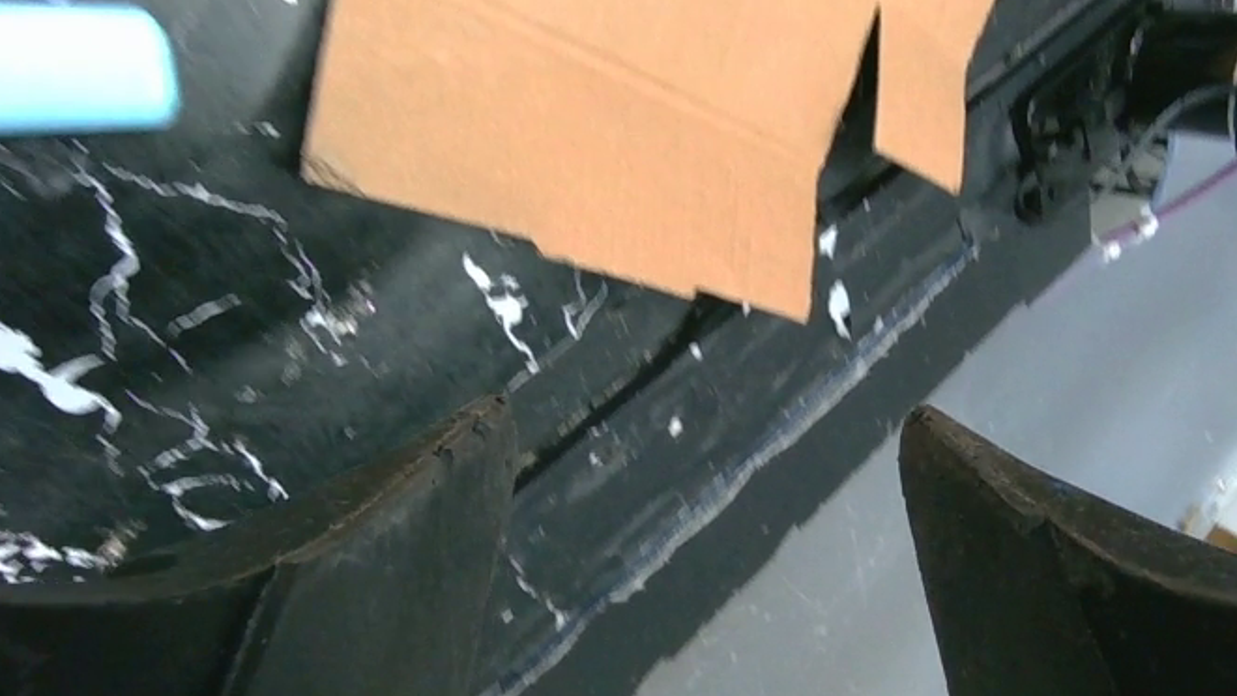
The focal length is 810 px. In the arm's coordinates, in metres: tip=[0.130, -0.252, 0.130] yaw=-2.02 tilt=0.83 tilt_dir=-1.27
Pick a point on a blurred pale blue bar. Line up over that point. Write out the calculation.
Blurred pale blue bar: pixel (53, 64)
Going straight down, the gripper lands at: (458, 275)
Gap right in the image ≈ -0.082 m
Gap up in the image ≈ 0.062 m
Image right, in the arm's axes = (cos(yaw), sin(yaw)) = (cos(-2.02), sin(-2.02)) = (-0.434, -0.901)
Image up, in the arm's axes = (-sin(yaw), cos(yaw)) = (0.901, -0.434)
Move = gap right * image right + gap up * image up = -0.082 * (-0.434, -0.901) + 0.062 * (0.901, -0.434) = (0.091, 0.047) m
New position = tip + move = (0.130, -0.252) + (0.091, 0.047) = (0.221, -0.205) m
Distance to move = sqrt(0.091^2 + 0.047^2) = 0.102 m
Lined up to begin with (within 0.02 m)? 0.102 >= 0.02, so no
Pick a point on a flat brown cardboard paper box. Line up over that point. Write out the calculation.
Flat brown cardboard paper box: pixel (577, 73)
Going straight down, the gripper lands at: (458, 275)
Gap right in the image ≈ 0.041 m
Gap up in the image ≈ 0.054 m
Image right, in the arm's axes = (cos(yaw), sin(yaw)) = (cos(-2.02), sin(-2.02)) = (-0.434, -0.901)
Image up, in the arm's axes = (-sin(yaw), cos(yaw)) = (0.901, -0.434)
Move = gap right * image right + gap up * image up = 0.041 * (-0.434, -0.901) + 0.054 * (0.901, -0.434) = (0.031, -0.060) m
New position = tip + move = (0.130, -0.252) + (0.031, -0.060) = (0.161, -0.312) m
Distance to move = sqrt(0.031^2 + (-0.060)^2) = 0.068 m
Lined up to begin with (within 0.02 m)? 0.068 >= 0.02, so no
